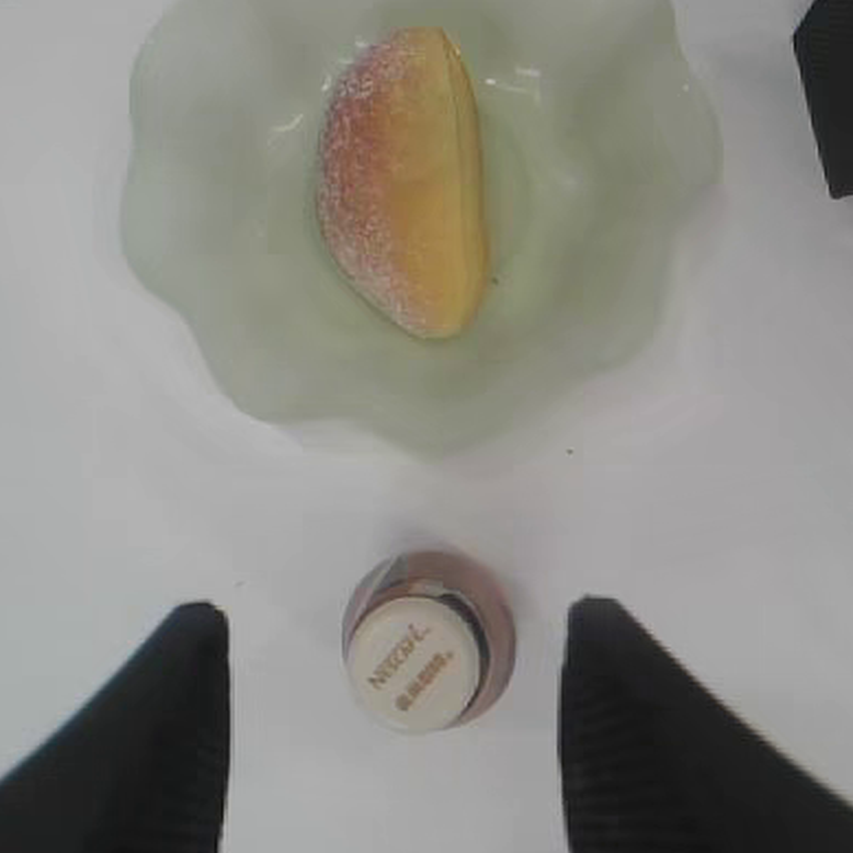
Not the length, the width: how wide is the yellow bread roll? I'd say 2.4 inches.
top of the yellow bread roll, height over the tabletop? Its top is 2.6 inches up.
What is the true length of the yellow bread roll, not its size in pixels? Approximately 4.3 inches.
